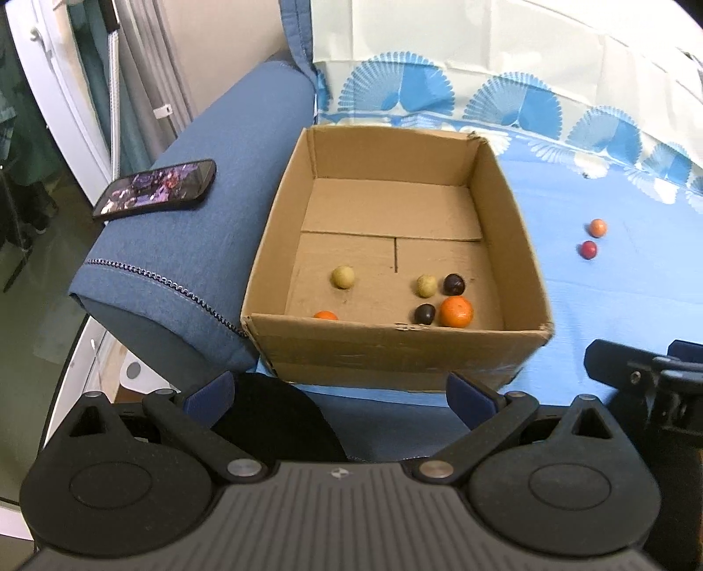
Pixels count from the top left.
Need to know if the spot at pixel x=199, y=373 is further from the camera than the spot at pixel x=319, y=168.
no
Let me know the depth of the glossy phone near x=156, y=188. Roughly is fine.
Roughly 12 in from the viewpoint.
how far away is the spot at pixel x=249, y=112 from the camera in this shot
Roughly is fine.
Depth: 18 in.
How far is the spot at pixel x=128, y=423 from where the picture was taken? Roughly is fine.
3 in or so.
which of the spot at pixel x=156, y=278 and the spot at pixel x=401, y=54 does the camera see from farther away
the spot at pixel x=401, y=54
I need to know if the spot at pixel x=237, y=296 is closer than 7 in to the camera.
no
What is the direct line distance between the spot at pixel x=199, y=373 and the glossy phone near x=156, y=188? Roughly is fine.
Estimated: 9 in.
How distant is the spot at pixel x=128, y=423 from the spot at pixel x=319, y=168? Roughly is fine.
Best guess: 20 in.
